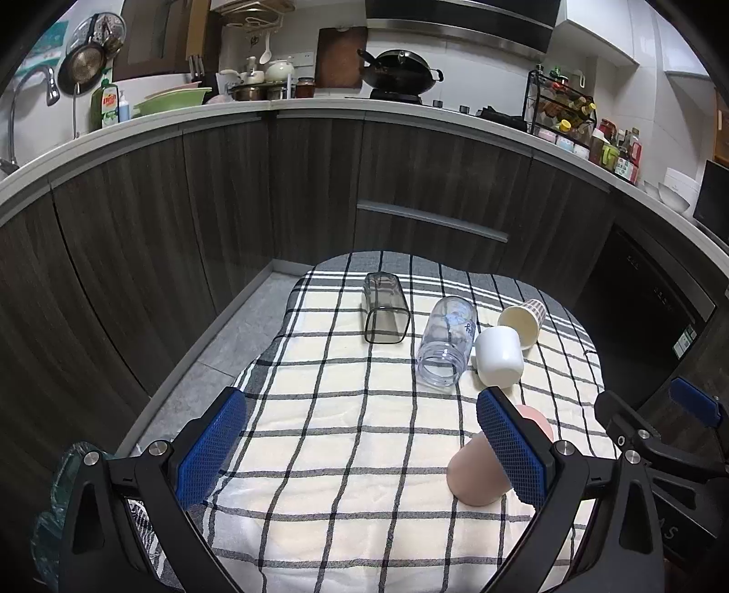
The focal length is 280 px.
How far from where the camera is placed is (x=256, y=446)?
25.9cm

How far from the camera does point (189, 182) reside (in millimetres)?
624

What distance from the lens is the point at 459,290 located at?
1.691 ft

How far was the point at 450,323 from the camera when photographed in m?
0.341

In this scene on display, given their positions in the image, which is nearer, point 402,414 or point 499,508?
point 499,508

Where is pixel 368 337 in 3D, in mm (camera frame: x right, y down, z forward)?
(11, 39, 400)

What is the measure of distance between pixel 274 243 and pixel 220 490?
1.155 metres

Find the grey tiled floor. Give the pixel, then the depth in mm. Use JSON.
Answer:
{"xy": [219, 347], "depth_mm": 963}

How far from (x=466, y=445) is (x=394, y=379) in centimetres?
13.6

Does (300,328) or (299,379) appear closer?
(299,379)

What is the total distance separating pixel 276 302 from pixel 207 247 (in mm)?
452

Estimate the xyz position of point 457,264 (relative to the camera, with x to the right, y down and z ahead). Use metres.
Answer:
(0.382, -0.181, 1.055)

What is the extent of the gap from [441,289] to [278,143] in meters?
0.874

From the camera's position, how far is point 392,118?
2.534 ft

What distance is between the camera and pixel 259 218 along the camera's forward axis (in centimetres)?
105.2

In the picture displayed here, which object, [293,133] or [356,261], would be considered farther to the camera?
[293,133]

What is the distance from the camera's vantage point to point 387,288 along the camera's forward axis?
15.32 inches

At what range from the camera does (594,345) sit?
75.2 centimetres
